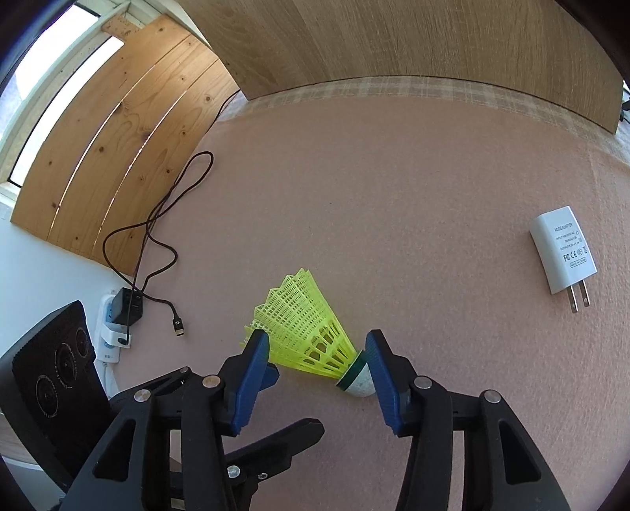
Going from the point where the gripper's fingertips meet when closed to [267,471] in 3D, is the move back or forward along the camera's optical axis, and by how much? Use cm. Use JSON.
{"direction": "back", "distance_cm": 5.0}

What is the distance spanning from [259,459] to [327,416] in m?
0.07

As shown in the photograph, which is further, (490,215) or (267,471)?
(490,215)

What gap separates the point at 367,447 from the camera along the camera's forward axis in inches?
4.94

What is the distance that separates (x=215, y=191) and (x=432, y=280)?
268mm

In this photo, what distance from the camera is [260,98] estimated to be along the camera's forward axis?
0.32 metres

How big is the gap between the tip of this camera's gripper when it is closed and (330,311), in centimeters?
1.8

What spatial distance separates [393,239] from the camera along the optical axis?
0.523ft

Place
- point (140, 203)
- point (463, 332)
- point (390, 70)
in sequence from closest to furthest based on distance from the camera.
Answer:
point (463, 332)
point (390, 70)
point (140, 203)

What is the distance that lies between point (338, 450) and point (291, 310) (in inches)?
4.16

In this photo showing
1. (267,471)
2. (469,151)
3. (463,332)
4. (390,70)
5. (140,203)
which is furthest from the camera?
(140,203)

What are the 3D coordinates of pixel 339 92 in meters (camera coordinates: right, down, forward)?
(0.028, -0.220, 0.236)

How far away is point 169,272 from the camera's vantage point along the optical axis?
27.7 centimetres

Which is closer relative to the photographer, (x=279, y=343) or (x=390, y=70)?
(x=279, y=343)

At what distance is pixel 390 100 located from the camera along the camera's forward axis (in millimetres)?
199

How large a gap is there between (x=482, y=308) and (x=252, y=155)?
28.4cm

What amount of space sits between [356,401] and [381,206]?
0.14 m

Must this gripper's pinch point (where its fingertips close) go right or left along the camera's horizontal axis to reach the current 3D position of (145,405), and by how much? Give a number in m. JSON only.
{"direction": "left", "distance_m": 0.057}

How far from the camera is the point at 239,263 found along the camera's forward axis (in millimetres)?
219

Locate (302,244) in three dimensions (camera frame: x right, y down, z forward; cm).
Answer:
(-1.1, -2.3, 19.2)

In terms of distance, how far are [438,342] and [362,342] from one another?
0.159ft

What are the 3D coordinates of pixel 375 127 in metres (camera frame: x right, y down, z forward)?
(0.056, -0.138, 0.195)

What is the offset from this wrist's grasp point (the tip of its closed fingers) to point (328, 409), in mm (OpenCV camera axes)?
(7, 56, 16)

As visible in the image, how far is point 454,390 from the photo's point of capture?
114 millimetres

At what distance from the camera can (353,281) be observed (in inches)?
6.47

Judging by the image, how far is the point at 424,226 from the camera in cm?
15.2
